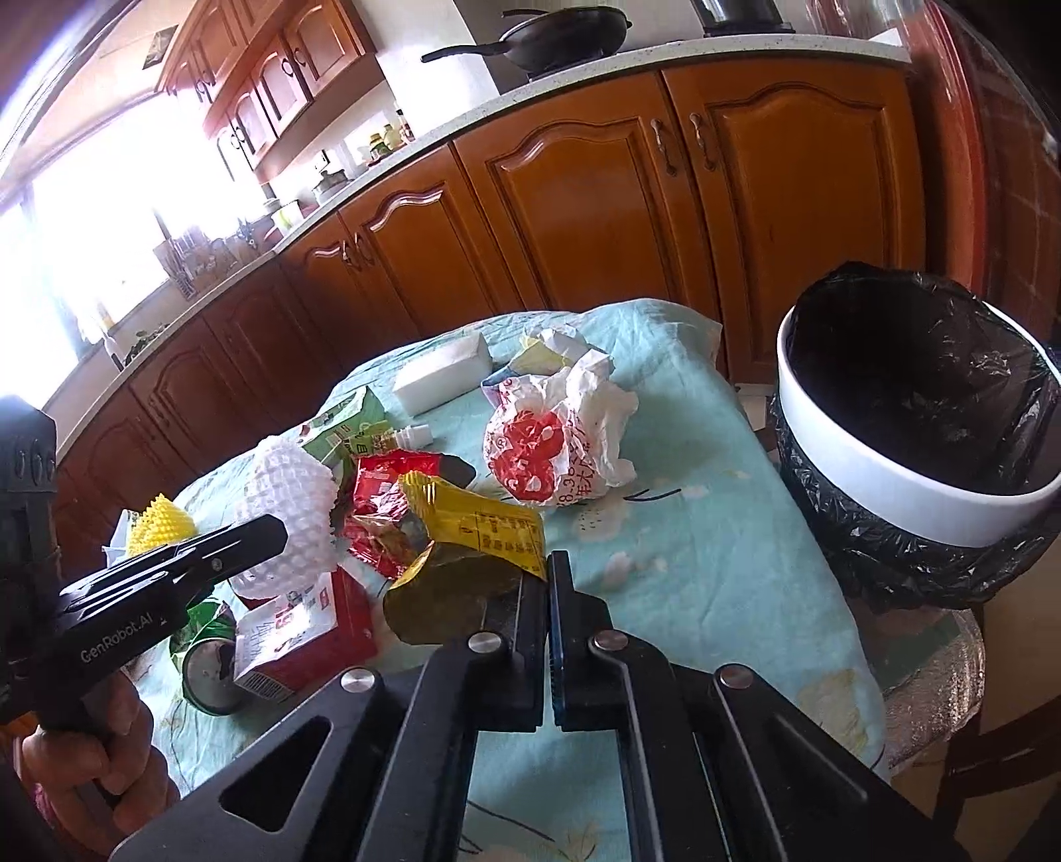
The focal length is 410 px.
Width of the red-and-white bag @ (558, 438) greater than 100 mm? No
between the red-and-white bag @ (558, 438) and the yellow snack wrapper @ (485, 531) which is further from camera The red-and-white bag
